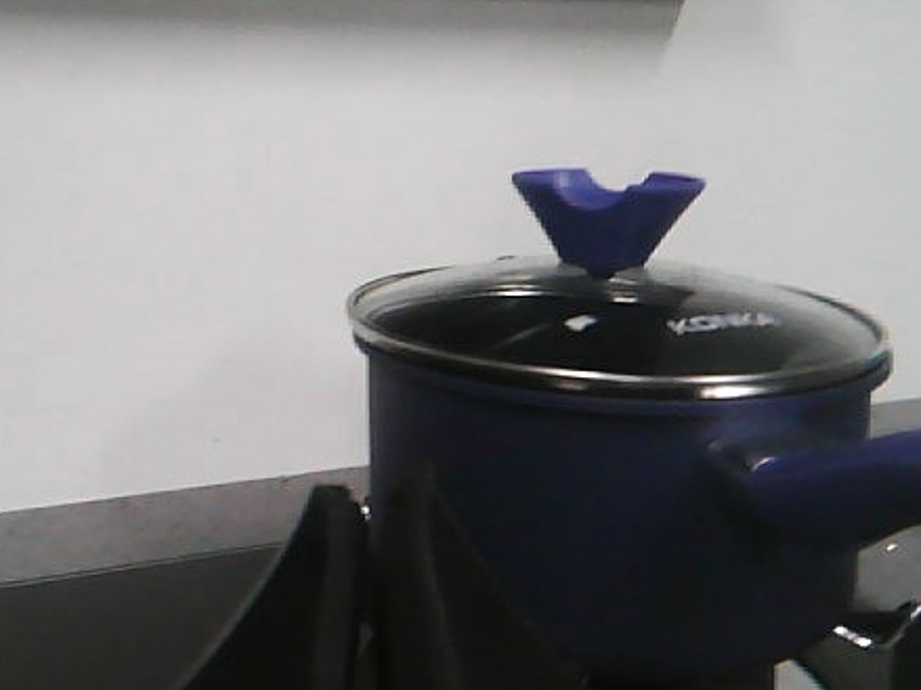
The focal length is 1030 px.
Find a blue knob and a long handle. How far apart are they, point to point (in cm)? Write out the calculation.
Blue knob: pixel (605, 212), depth ≈ 31.5 cm
Long handle: pixel (907, 481), depth ≈ 21.1 cm
Offset across the image ≈ 7.0 cm
Depth offset = 31.5 − 21.1 = 10.4 cm
Total distance = √(offset across the image² + depth offset²) = √(7.0² + 10.4²) = 12.5 cm
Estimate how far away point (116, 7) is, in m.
0.53
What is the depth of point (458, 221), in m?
0.60
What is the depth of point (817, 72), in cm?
67.4
